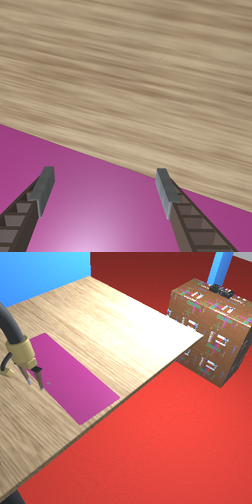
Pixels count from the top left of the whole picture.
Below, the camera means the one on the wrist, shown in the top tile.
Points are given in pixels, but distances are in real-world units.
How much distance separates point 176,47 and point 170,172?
0.390 ft

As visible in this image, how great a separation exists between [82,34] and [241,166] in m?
0.190

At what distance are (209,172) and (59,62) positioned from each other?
17.9 centimetres

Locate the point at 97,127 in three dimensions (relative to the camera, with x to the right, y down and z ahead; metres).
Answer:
(-0.029, 0.002, 0.226)

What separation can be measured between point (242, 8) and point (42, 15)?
0.164 metres

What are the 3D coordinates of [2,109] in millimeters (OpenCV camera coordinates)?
(-134, -17, 235)

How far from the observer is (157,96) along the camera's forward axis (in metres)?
0.206

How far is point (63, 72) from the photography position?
0.693 ft

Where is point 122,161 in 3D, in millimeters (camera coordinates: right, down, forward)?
(-4, 36, 234)

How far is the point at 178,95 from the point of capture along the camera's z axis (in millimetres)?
203

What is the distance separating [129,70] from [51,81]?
7.8cm

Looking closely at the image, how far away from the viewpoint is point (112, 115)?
21.9 centimetres

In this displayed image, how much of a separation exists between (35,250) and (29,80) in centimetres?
23.3

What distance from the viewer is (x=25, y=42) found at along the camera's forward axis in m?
0.207

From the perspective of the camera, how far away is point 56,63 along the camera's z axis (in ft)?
0.686

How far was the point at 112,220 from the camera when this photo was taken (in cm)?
26.2

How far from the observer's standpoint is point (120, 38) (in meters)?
0.194

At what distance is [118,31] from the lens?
19.2cm
